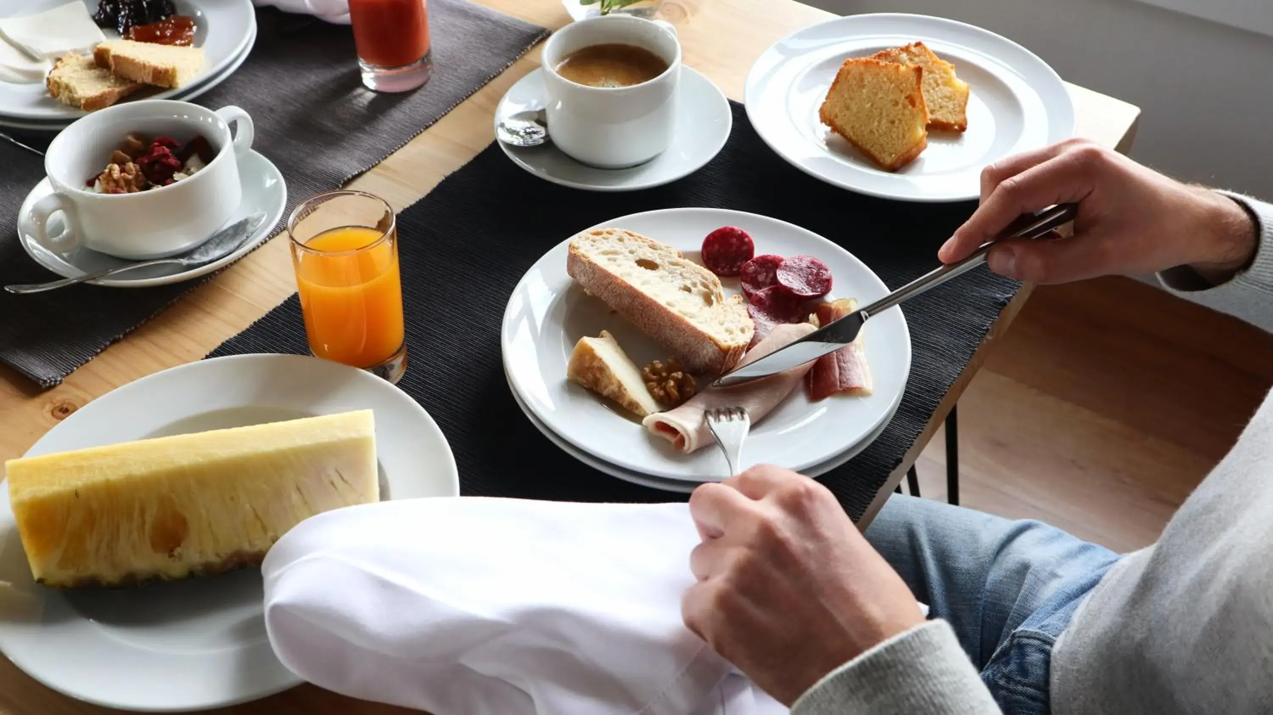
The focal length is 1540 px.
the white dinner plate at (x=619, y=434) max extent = 22.9 cm.
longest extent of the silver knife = 22.6 cm.
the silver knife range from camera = 86.7 cm.
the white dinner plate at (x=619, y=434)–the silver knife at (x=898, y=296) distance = 17.9 cm.
